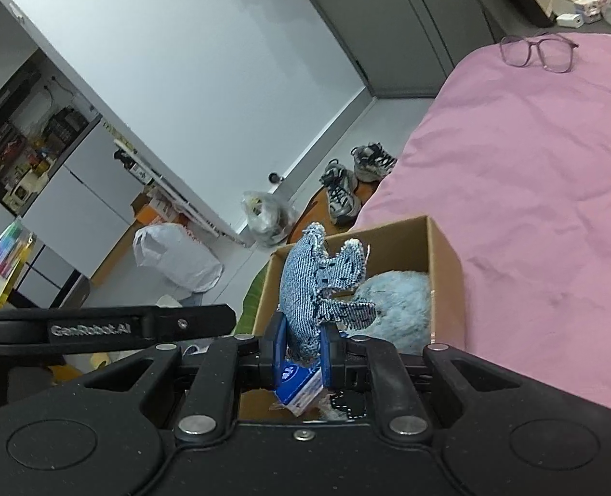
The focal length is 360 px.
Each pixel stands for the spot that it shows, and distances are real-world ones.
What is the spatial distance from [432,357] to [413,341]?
160mm

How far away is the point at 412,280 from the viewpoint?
0.27 meters

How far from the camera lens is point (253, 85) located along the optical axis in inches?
49.45

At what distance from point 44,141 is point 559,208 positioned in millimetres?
2742

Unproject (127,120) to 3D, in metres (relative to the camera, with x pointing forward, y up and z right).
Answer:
(1.033, 0.417, -0.588)

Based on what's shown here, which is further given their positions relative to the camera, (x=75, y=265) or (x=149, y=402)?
(x=75, y=265)

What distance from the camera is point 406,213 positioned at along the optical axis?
0.40m

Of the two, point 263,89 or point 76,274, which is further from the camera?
point 76,274

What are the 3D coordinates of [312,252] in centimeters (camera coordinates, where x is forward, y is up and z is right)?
(13.6, -0.2, 0.3)

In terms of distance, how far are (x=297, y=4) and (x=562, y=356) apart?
1.52 metres

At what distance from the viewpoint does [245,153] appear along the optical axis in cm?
132.0

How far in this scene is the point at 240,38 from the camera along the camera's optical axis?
1.16 metres

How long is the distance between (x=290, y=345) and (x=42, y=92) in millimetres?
2895

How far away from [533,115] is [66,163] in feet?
7.71

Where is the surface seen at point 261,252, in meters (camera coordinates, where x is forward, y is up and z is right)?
(1.349, -0.015, -0.165)

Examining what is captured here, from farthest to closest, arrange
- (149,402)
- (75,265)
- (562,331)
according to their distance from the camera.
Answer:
(75,265), (562,331), (149,402)

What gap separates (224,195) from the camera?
132.2 centimetres

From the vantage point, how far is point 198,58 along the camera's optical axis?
1100 mm

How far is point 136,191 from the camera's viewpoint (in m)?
2.19

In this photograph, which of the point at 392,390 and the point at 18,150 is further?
the point at 18,150

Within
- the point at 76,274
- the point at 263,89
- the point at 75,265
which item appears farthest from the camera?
the point at 76,274

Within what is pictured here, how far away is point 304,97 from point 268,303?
127.6cm

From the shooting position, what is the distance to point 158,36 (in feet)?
3.26
